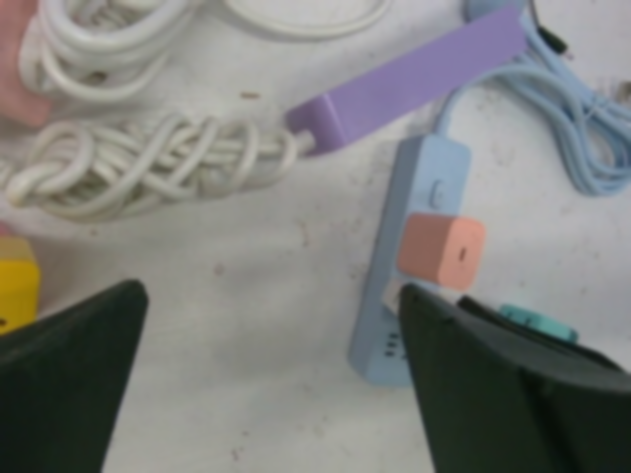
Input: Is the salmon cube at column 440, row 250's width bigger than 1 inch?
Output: yes
